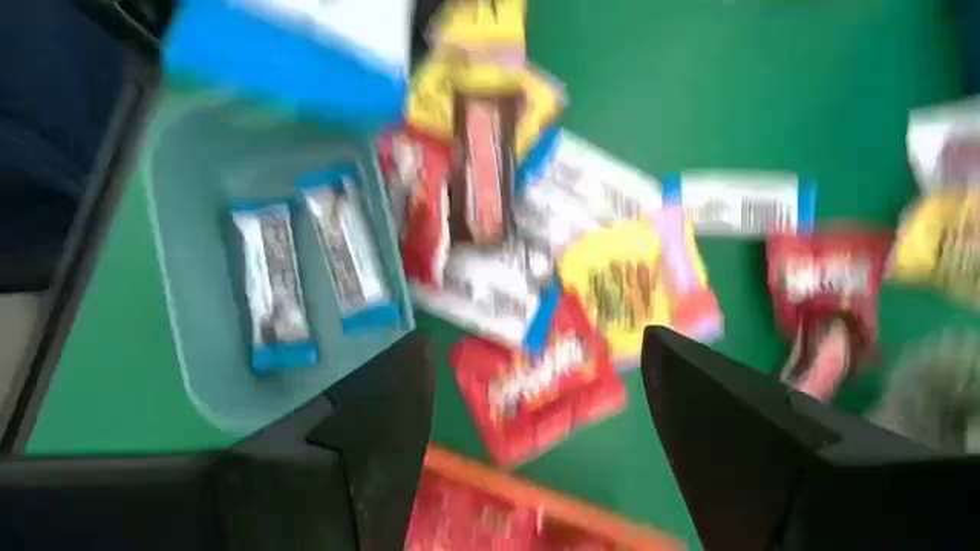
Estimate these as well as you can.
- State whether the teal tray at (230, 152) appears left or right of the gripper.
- Left
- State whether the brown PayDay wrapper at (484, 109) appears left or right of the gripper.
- Left
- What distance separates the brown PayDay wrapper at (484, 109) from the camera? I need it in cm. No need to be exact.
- 27 centimetres
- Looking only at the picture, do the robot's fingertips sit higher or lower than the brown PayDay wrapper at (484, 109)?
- Lower
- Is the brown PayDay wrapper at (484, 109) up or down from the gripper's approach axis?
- Up
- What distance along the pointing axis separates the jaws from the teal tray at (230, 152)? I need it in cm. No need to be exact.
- 17 centimetres
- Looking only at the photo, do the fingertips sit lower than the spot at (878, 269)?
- Yes
